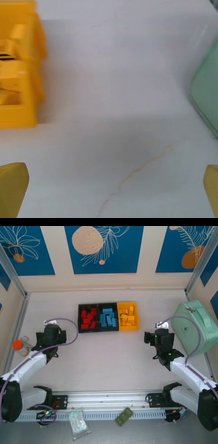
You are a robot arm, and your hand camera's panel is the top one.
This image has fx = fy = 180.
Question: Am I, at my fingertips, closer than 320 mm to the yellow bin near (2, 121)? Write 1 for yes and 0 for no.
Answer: 1

